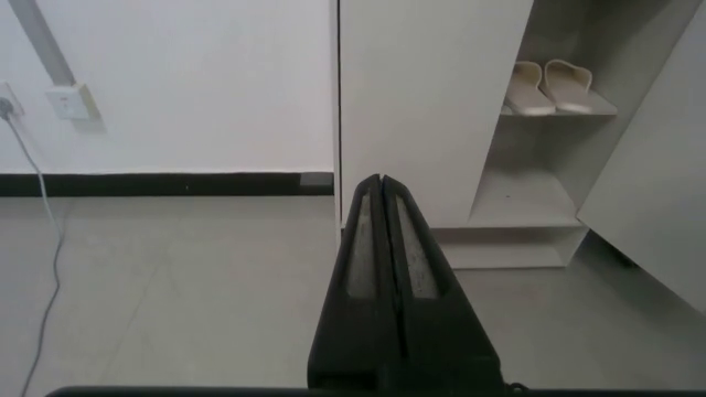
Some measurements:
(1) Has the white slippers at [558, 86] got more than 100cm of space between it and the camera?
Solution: no
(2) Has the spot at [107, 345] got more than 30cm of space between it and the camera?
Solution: yes
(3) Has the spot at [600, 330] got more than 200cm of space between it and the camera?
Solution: no
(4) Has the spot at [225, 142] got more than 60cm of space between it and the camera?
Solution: yes
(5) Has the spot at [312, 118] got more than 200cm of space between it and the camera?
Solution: no
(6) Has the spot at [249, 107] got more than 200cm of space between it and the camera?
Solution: no
